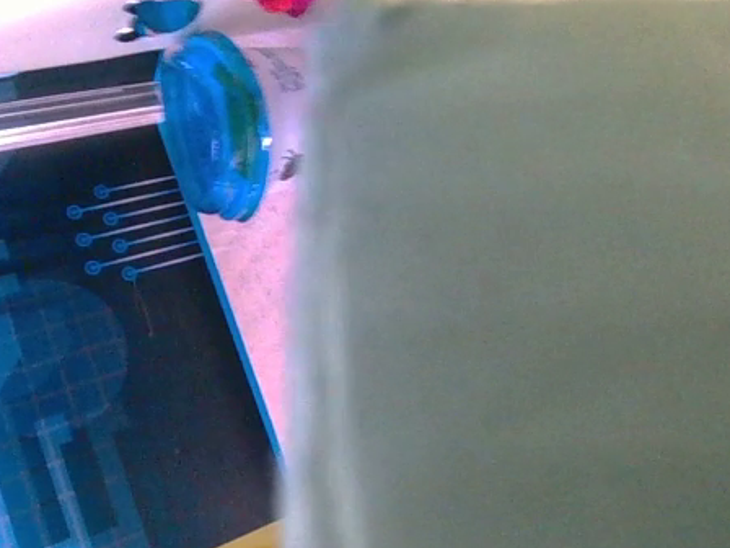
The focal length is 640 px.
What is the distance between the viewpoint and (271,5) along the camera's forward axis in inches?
9.35

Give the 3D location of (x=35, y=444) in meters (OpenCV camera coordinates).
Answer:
(-0.366, 0.189, 0.669)

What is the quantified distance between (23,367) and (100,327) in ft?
0.31

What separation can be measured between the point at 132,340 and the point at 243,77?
0.53 metres

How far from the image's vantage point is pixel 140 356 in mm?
746

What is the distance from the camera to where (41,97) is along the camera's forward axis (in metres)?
0.75

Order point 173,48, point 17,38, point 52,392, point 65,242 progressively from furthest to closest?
1. point 65,242
2. point 52,392
3. point 173,48
4. point 17,38

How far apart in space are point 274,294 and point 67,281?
0.972 ft

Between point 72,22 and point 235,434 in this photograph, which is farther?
point 235,434

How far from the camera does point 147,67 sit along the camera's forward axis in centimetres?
79.2

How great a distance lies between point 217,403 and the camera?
77.1cm

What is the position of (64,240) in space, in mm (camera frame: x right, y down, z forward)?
(-363, -41, 745)

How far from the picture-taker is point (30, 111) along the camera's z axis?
744 mm

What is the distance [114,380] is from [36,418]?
94 mm

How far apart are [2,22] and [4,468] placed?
559 millimetres

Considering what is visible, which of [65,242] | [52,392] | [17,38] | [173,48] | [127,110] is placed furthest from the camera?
[127,110]

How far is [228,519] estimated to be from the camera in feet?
2.41

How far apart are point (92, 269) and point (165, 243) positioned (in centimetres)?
9.7

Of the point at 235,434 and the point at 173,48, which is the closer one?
the point at 173,48

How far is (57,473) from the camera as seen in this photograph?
0.67 m

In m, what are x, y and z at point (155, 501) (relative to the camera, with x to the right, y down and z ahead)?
(-0.242, 0.263, 0.706)

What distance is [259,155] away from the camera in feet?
0.99

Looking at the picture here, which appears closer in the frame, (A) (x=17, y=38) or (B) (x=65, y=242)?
(A) (x=17, y=38)
